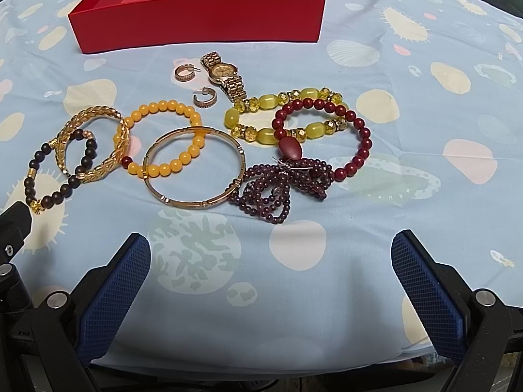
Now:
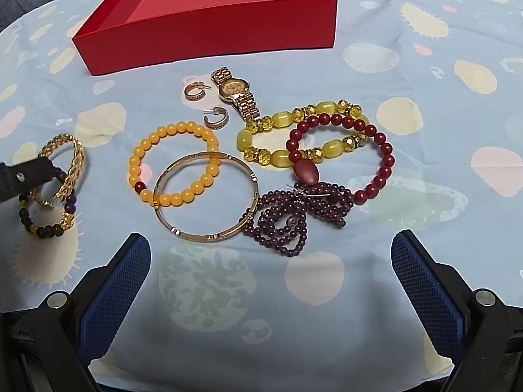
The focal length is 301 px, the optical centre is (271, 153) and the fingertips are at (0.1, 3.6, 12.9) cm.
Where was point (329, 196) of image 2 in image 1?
[312, 169]
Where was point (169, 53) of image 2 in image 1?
[160, 36]
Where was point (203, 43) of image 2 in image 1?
[193, 29]
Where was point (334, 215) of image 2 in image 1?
[316, 188]
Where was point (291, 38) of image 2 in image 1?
[279, 30]
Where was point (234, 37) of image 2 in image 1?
[223, 25]
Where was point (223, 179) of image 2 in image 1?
[210, 152]
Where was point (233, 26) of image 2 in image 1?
[225, 14]
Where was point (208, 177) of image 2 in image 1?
[195, 149]
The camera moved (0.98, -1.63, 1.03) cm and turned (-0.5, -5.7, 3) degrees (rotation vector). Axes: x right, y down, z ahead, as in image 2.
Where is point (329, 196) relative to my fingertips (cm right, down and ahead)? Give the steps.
Same point in image 1: (312, 169)
Lens distortion: small
With the camera's turn undone = (312, 169) rotated by (0.5, 5.7, -3) degrees = (344, 164)
Parallax in y = 164 - 196 = -32 px
Pixels from centre = 164 - 153 = 11 px
Depth = (focal length * move down - pixels from centre * move ahead) / parallax = (301 * (-1.63) - 11 * 1.03) / (-32) = (-490.63 - 11.33) / (-32) = -501.96 / (-32) = 15.7 cm
Right of the camera = (x - centre x) * depth / focal length = (329 - 271) * 15.7 / 301 = 3.0 cm
Down from the camera = (y - centre y) * depth / focal length = (196 - 153) * 15.7 / 301 = 2.2 cm
Offset = (right, down, depth) - fingertips = (3.0, 2.2, 15.7) - (0.1, 3.6, 12.9) = (2.9, -1.4, 2.8) cm
Between the fingers? no
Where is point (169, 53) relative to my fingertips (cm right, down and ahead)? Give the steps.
Same point in image 1: (160, 36)
Lens distortion: too large to triangulate
Depth by eye ≈ 24.7 cm
Right of the camera ≈ -9.1 cm
Down from the camera ≈ -8.9 cm
Offset = (right, down, depth) - fingertips = (-9.1, -8.9, 24.7) - (0.1, 3.6, 12.9) = (-9.2, -12.5, 11.8) cm
Between the fingers? no
